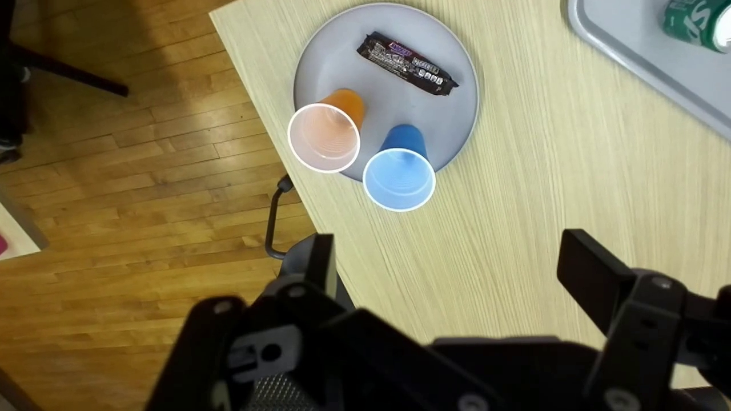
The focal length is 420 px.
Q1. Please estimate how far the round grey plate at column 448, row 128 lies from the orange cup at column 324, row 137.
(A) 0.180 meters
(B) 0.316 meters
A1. A

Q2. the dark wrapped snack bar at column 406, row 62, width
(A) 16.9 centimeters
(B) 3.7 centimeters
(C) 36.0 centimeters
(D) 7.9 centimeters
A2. B

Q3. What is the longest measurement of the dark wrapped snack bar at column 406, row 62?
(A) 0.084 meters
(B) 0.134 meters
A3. B

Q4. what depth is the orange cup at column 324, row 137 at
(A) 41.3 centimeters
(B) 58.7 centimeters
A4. B

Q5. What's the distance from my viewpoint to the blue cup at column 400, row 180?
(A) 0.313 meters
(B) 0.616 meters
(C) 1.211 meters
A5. B

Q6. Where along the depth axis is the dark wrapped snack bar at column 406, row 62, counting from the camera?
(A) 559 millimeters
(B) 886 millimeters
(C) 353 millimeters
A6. A

